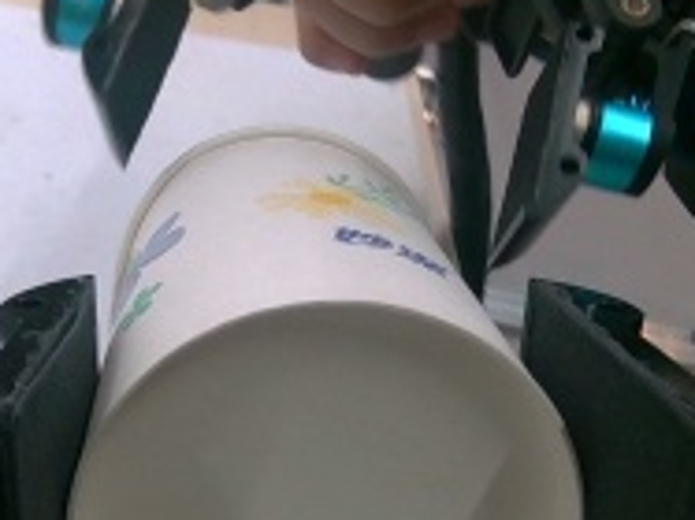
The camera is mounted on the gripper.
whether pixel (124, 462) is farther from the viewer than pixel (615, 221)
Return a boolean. false
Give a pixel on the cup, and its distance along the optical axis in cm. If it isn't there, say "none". (325, 499), 7.9 centimetres
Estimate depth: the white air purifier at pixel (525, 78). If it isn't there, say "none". none
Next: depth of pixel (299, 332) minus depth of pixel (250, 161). -4.9 centimetres
